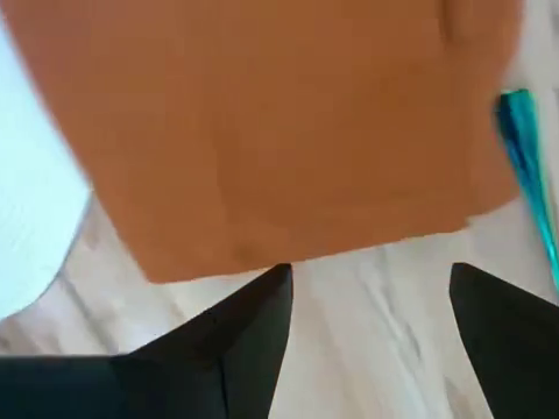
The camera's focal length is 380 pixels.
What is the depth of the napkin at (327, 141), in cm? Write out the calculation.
Real size: about 21.9 cm
Opposite edges: (68, 141), (499, 141)
Size in pixels = 499 - 68 = 431 px
Depth = focal length * real size / size in pixels = 380 * 21.9 / 431 = 19.3 cm
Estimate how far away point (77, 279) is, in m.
0.231
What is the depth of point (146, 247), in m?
0.212
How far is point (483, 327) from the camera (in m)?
0.086
